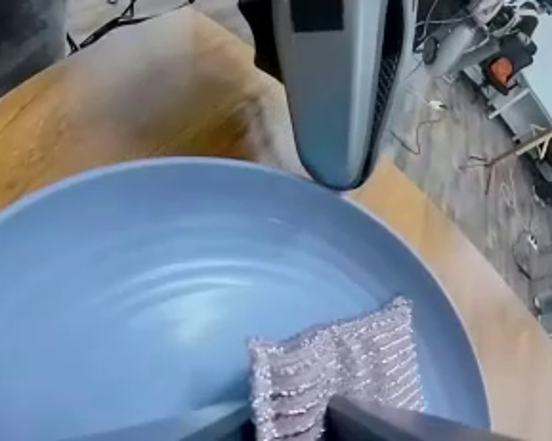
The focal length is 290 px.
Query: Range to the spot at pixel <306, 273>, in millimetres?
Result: Roughly 125 mm
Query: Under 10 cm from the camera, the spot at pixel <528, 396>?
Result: No
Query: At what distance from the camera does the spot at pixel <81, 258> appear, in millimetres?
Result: Roughly 86 mm
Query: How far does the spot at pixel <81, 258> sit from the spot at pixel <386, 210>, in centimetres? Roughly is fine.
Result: Roughly 18 cm
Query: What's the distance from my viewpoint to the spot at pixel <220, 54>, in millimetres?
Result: Roughly 186 mm
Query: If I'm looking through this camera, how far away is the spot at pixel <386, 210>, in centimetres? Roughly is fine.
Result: Roughly 20 cm
